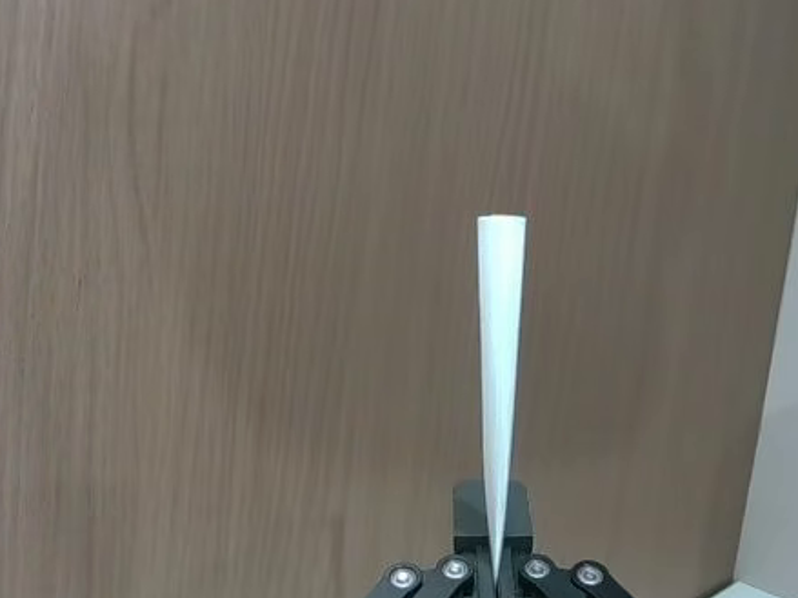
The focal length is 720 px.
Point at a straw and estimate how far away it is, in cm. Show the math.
Location: (500, 378)
Endpoints: (501, 215), (501, 551)
Size in pixels = 551 − 215 = 336 px
True size ≈ 7.4 cm
Distance = focal length × true size ÷ size in pixels = 720 × 7.4 ÷ 336 = 15.9 cm
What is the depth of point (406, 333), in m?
0.36
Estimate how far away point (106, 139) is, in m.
0.24
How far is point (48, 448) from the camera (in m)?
0.25
